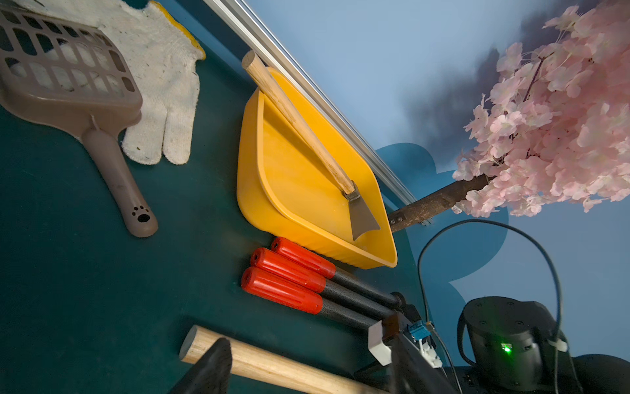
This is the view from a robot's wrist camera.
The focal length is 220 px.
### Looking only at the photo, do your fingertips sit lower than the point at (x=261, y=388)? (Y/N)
N

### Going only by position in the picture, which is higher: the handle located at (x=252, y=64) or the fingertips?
The handle located at (x=252, y=64)

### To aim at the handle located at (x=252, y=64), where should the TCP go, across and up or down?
Left by 0.063m, up by 0.115m

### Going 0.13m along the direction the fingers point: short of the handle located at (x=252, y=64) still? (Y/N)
Y

